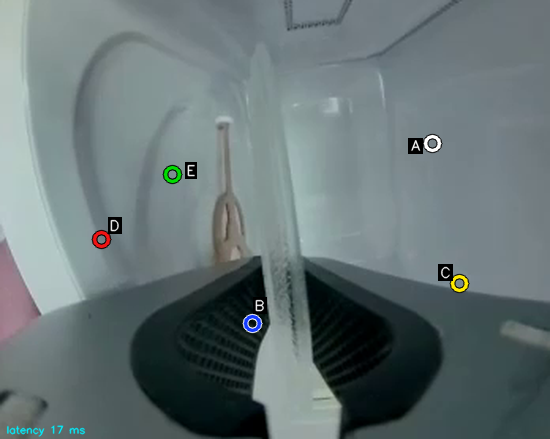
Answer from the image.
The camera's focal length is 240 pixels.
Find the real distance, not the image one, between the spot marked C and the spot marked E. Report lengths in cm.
24.9 cm
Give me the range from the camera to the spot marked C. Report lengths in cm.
19.4 cm
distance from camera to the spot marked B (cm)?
9.0 cm
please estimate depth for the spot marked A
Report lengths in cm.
18.7 cm
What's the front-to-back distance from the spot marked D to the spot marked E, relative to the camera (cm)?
4.9 cm
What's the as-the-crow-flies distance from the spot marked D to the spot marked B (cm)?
5.8 cm
